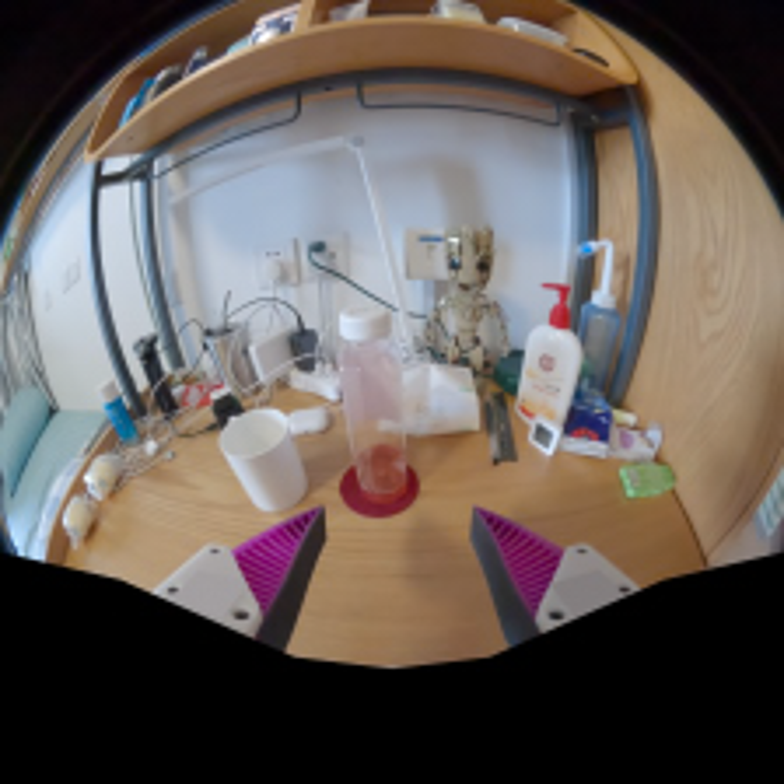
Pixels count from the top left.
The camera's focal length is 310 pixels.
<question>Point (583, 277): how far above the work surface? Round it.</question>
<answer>7 inches</answer>
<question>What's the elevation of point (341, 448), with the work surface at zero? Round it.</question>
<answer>0 inches</answer>
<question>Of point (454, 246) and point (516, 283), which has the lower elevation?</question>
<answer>Point (516, 283)</answer>
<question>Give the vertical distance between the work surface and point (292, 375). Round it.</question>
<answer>1 inch</answer>
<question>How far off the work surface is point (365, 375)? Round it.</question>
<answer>6 inches</answer>
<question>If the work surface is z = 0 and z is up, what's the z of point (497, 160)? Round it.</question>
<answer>14 inches</answer>
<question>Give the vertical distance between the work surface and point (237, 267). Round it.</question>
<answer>8 inches</answer>
